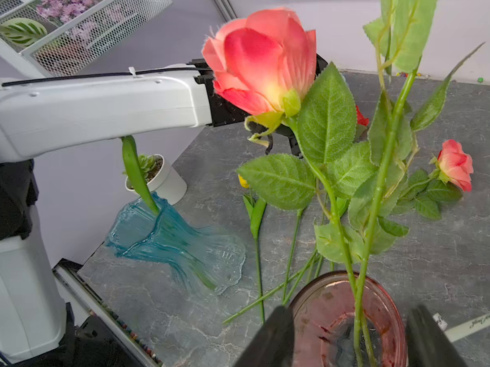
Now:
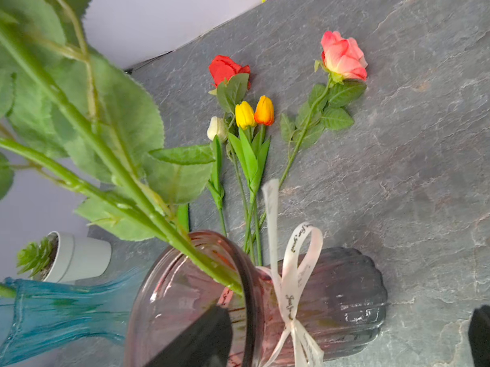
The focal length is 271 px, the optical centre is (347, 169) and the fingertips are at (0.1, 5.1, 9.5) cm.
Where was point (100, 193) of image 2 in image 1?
[340, 227]
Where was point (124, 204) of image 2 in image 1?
[346, 239]
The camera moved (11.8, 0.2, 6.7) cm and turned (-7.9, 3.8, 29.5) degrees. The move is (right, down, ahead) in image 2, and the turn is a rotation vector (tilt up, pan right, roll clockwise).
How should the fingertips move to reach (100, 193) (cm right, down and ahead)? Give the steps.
Match in image 1: (340, 227)
Lens distortion: small
Corrected for the turn = (340, 227) rotated by (7.9, -3.8, -29.5) degrees = (343, 191)
Disparity in x = 343 - 100 = 243 px
Pixels from centre = 343 - 347 = -4 px
Depth = (focal length * move right - pixels from centre * move ahead) / disparity = (271 * 11.8 - (-4) * 6.7) / 243 = (3197.8 - (-26.8)) / 243 = 3224.6 / 243 = 13.3 cm
Right of the camera = (x - centre x) * depth / focal length = (100 - 347) * 13.3 / 271 = -12.1 cm
Down from the camera = (y - centre y) * depth / focal length = (193 - 169) * 13.3 / 271 = 1.2 cm
Offset = (right, down, depth) - fingertips = (-12.1, 1.2, 13.3) - (0.1, 5.1, 9.5) = (-12.2, -3.9, 3.8) cm
If I closed now, would that point be between the fingertips? no
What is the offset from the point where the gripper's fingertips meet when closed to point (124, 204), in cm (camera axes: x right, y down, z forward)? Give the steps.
Match in image 1: (346, 239)
Lens distortion: small
Corrected for the turn = (346, 239) rotated by (7.9, -3.8, -29.5) degrees = (353, 198)
Disparity in x = 353 - 124 = 229 px
Pixels from centre = 353 - 347 = 6 px
Depth = (focal length * move right - pixels from centre * move ahead) / disparity = (271 * 11.8 - 6 * 6.7) / 229 = (3197.8 - 40.2) / 229 = 3157.6 / 229 = 13.8 cm
Right of the camera: about -11.4 cm
Down from the camera: about 1.6 cm
Offset = (right, down, depth) - fingertips = (-11.4, 1.6, 13.8) - (0.1, 5.1, 9.5) = (-11.5, -3.5, 4.3) cm
If I closed now, would that point be between the fingertips? no
